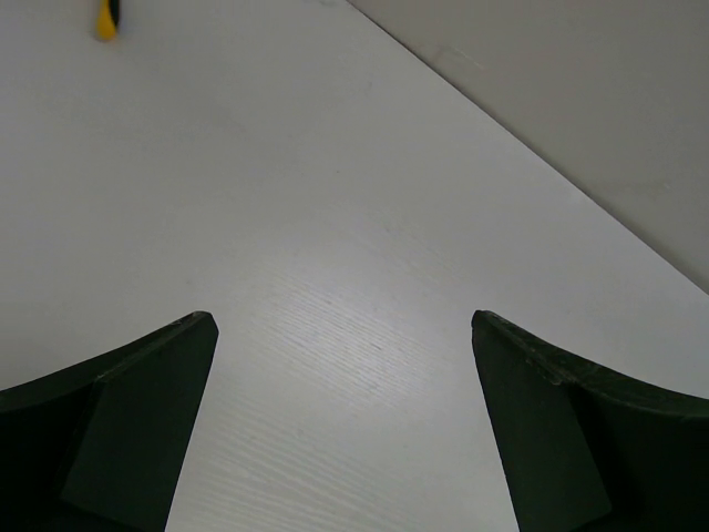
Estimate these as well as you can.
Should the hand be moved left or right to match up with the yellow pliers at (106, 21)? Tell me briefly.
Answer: Looks like left.
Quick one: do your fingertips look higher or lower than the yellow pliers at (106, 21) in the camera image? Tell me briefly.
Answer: The fingertips are lower in the camera image.
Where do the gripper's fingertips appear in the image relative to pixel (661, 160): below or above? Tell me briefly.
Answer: In the image, the gripper's fingertips are below pixel (661, 160).
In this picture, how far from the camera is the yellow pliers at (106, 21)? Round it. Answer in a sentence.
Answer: The yellow pliers at (106, 21) sit about 30 centimetres away.
